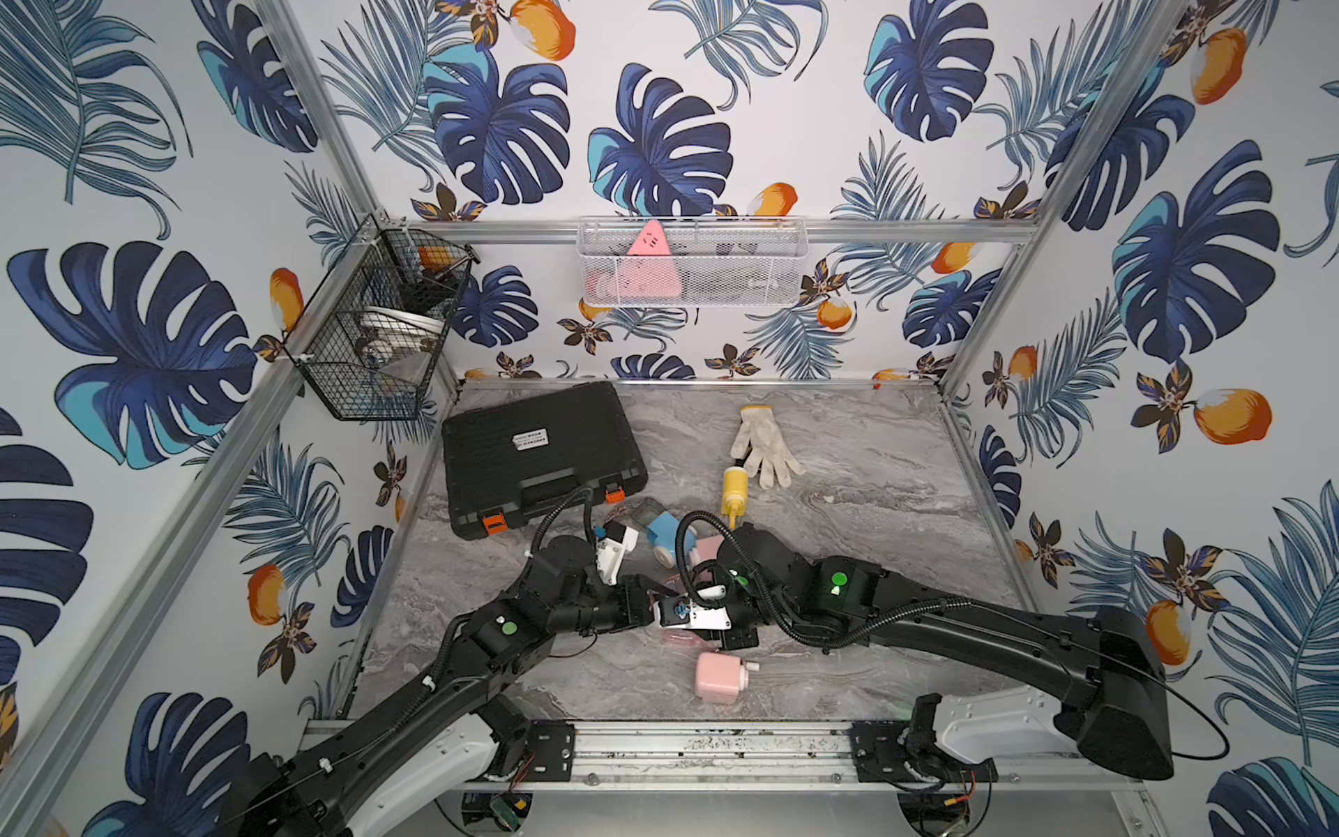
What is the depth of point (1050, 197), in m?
0.90
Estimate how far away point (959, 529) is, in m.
1.00
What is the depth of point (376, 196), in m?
0.92
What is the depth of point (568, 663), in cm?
84.6
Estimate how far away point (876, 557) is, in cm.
96.7
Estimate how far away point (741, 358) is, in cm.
123.3
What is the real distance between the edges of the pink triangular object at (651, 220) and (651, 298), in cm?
13.2
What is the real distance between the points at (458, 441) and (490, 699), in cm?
61.8
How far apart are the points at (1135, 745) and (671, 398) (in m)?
0.95
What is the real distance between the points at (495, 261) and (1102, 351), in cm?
106.5
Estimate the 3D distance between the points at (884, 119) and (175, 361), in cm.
100.5
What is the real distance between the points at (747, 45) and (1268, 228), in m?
0.67
